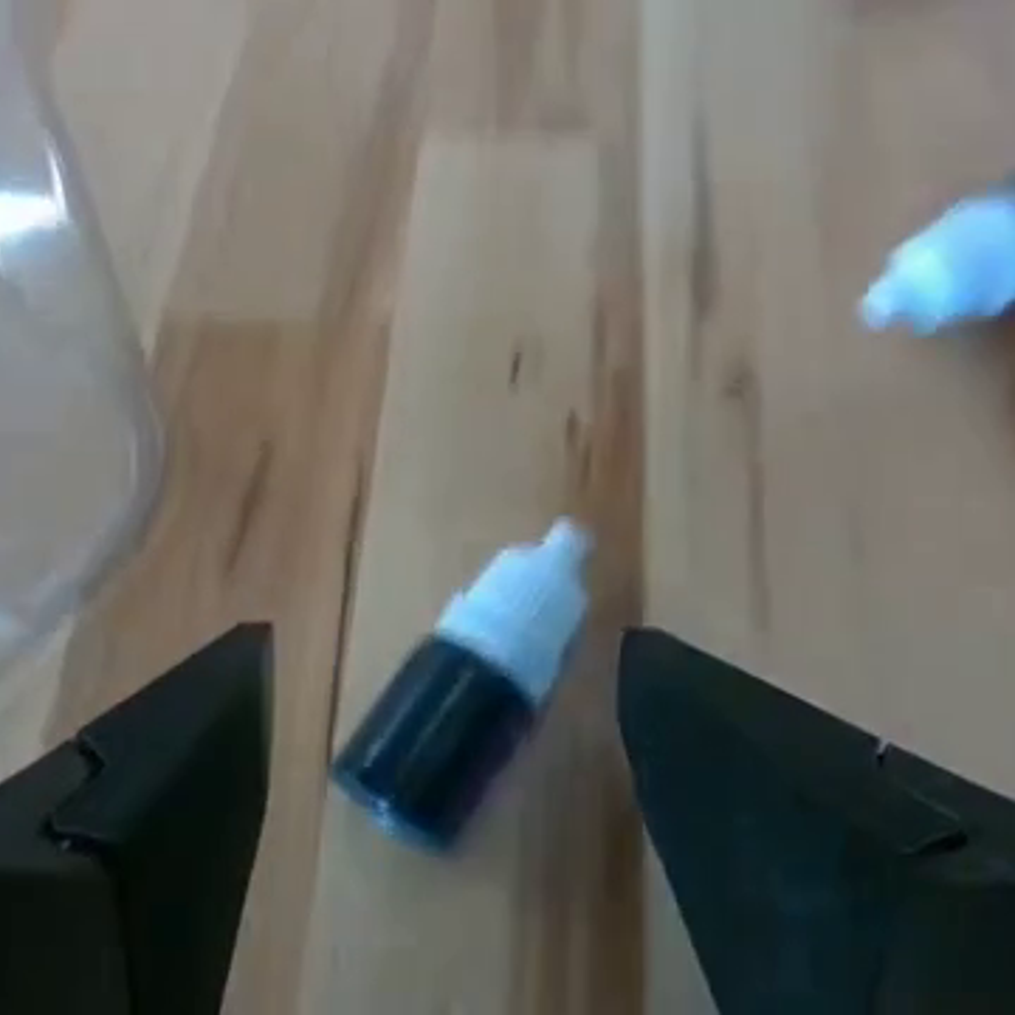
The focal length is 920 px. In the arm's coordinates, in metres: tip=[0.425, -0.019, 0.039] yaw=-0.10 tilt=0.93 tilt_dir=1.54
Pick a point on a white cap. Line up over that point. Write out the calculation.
White cap: pixel (517, 607)
Where the gripper would land: (464, 701)
Offset right in the image ≈ 0.008 m
Offset up in the image ≈ 0.013 m
Image right, in the arm's axes = (cos(yaw), sin(yaw)) = (cos(-0.10), sin(-0.10)) = (0.995, -0.100)
Image up, in the arm's axes = (-sin(yaw), cos(yaw)) = (0.100, 0.995)
Move = offset right × image right + offset up × image up = 0.008 × (0.995, -0.100) + 0.013 × (0.100, 0.995) = (0.009, 0.012) m
New position = tip + move = (0.425, -0.019) + (0.009, 0.012) = (0.434, -0.007) m
Length of the move = √(0.009² + 0.012²) = 0.015 m
Already lined up (within 0.02 m)? 0.015 < 0.02, so yes
